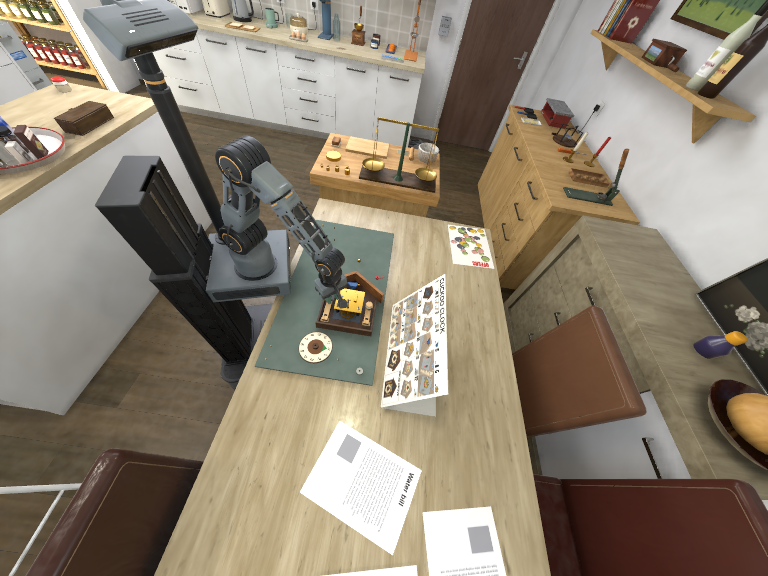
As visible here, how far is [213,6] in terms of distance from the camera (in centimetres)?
271.6

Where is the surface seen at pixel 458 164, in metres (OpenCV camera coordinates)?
(0.960, -1.592, 3.481)

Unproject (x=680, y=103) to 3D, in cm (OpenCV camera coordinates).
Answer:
(165.6, -103.0, 150.8)

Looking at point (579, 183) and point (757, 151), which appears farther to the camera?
point (579, 183)

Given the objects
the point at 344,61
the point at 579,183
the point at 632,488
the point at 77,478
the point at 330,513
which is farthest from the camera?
the point at 344,61

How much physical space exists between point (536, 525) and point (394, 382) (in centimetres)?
57.1

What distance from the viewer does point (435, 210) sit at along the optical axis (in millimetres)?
2851

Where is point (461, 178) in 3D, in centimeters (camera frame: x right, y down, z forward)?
(94.4, -133.4, 329.1)

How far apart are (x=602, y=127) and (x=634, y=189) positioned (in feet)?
2.34

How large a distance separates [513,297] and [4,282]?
2722 millimetres

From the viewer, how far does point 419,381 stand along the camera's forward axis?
32.52 inches

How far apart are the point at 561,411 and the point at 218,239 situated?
1.51m

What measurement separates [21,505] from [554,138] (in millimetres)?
3787

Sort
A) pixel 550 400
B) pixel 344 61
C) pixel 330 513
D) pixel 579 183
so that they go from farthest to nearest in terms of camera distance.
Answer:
1. pixel 344 61
2. pixel 579 183
3. pixel 550 400
4. pixel 330 513

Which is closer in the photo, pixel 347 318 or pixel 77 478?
pixel 347 318

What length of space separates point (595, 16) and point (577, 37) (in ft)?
0.71

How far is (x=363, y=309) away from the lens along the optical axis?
1122mm

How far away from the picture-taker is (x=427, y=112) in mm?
3523

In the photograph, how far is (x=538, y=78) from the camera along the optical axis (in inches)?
122.63

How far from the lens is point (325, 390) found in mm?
936

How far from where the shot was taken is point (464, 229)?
1544 mm

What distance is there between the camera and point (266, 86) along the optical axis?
2994 millimetres

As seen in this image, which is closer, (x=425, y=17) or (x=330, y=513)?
(x=330, y=513)
